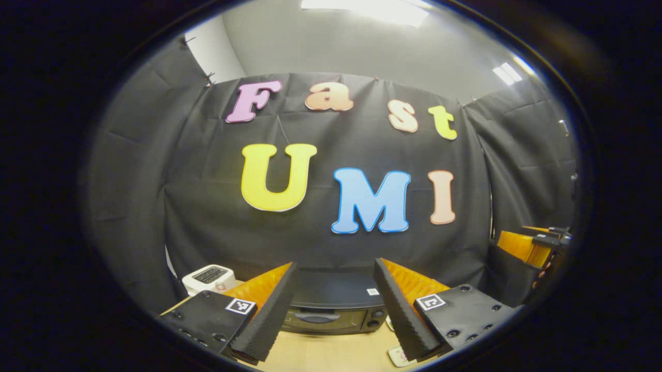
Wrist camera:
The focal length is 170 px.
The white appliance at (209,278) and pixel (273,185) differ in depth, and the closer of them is the white appliance at (209,278).
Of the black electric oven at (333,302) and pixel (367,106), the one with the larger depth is pixel (367,106).
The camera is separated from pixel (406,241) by 67.8 cm.
